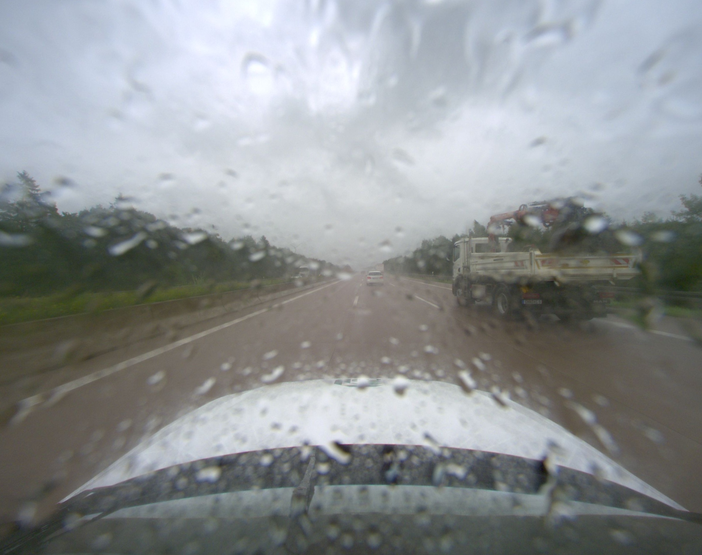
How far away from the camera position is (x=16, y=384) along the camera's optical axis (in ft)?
14.1

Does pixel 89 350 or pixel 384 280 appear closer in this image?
pixel 89 350

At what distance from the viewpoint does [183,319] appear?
827 centimetres

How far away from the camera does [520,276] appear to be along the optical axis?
7.48 m

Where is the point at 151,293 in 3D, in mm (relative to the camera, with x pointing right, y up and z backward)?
(-5287, -403, -7725)

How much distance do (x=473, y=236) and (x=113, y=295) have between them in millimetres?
11295

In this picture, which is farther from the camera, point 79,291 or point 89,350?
point 79,291

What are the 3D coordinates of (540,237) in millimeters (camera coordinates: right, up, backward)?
(4017, 838, -5990)

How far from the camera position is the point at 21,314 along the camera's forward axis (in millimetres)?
4685

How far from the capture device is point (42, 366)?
467cm

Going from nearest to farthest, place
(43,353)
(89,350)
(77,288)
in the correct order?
(43,353) < (89,350) < (77,288)

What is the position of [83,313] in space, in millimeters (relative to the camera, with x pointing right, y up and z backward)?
(-5226, -689, -5696)

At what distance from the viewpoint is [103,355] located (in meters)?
5.67

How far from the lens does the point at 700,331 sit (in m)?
5.51

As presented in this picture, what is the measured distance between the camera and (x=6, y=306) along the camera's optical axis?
15.1 ft

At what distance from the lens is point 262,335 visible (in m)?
7.14

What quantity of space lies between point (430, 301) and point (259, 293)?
8400 mm

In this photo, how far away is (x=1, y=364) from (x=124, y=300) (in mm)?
2412

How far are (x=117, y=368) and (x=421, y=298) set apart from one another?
13.1 meters

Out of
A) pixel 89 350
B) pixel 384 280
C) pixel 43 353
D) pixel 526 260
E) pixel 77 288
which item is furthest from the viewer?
pixel 384 280

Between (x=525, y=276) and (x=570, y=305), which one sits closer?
(x=570, y=305)

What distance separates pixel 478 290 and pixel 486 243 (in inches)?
84.9

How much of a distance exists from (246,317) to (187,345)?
3.50 m
